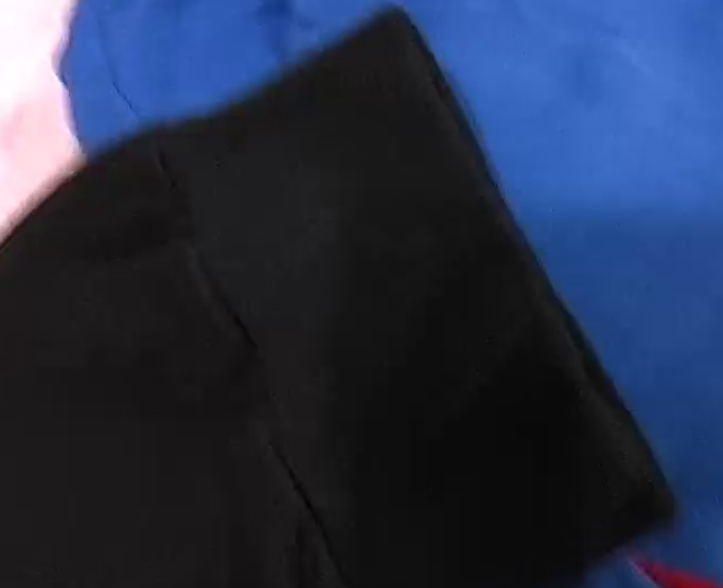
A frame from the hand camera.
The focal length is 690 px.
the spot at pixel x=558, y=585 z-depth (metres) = 0.092
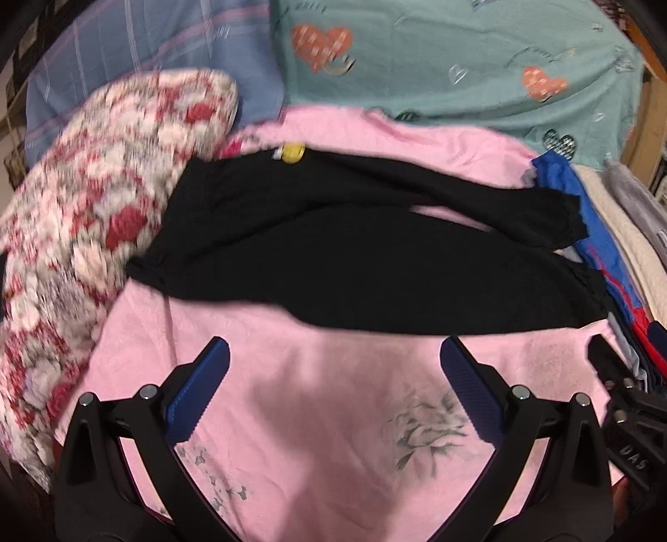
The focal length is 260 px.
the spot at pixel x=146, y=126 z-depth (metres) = 0.327
